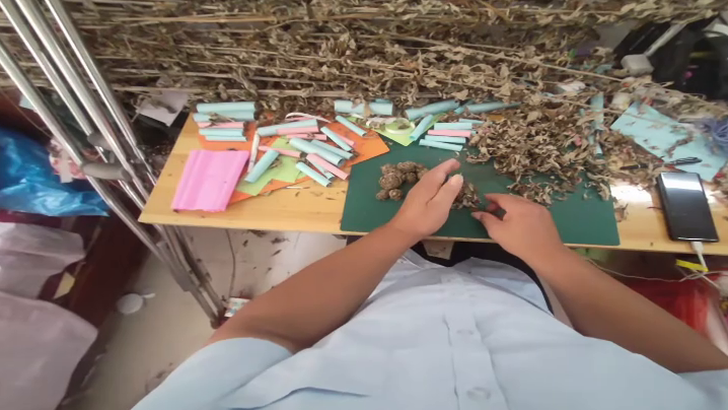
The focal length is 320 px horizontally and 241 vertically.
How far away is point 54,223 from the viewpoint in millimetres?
1001

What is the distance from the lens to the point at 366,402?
189 mm

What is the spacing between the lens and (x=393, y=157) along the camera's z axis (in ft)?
1.882

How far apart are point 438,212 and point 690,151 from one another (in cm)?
49.9

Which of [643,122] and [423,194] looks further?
[643,122]

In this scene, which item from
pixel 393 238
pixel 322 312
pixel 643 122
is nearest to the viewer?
pixel 322 312

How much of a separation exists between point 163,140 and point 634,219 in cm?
98.1

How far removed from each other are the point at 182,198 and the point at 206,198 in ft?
0.147

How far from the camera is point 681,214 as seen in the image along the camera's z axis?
460mm

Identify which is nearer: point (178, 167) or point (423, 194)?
point (423, 194)

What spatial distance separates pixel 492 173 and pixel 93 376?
1.519 metres

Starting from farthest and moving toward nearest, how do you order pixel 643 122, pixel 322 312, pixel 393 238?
pixel 643 122
pixel 393 238
pixel 322 312

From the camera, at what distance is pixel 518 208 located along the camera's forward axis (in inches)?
16.23

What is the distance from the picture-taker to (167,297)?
1.289 meters

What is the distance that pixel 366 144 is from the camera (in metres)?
0.575

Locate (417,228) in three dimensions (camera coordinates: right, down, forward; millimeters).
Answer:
(74, 42, 427)

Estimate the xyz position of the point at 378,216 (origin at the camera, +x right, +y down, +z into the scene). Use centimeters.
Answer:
(2.7, 2.5, 52.4)

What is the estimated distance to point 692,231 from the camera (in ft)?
1.486

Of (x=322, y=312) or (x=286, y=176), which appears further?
(x=286, y=176)

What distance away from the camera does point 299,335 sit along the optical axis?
1.172 feet

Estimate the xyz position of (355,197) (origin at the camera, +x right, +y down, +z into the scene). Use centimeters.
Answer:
(-1.0, -1.7, 54.4)

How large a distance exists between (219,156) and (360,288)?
38.8 cm

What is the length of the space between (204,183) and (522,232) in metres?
0.500
